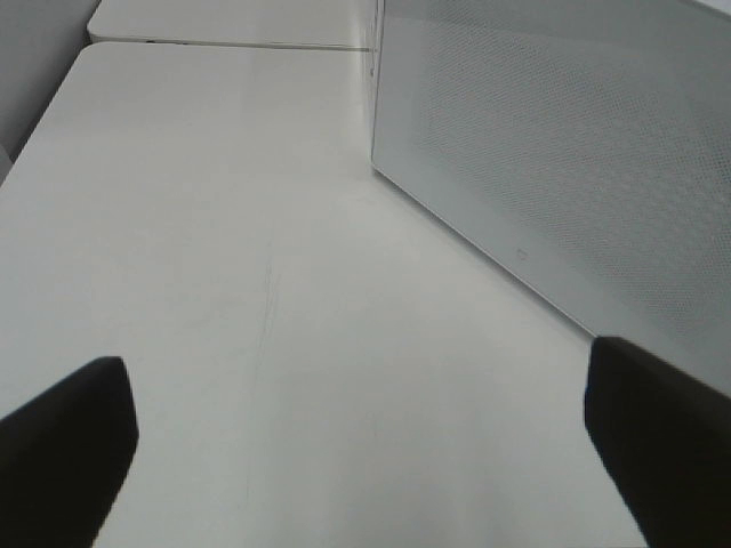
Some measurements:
[request] How far is point (266, 516) from me, looking through this camera?
[reply] roughly 0.33 m
[request] What's the depth of point (577, 143) in this frame?
[reply] roughly 0.36 m
[request] What's the z-distance of point (444, 501) from the camera?
[reply] roughly 0.34 m
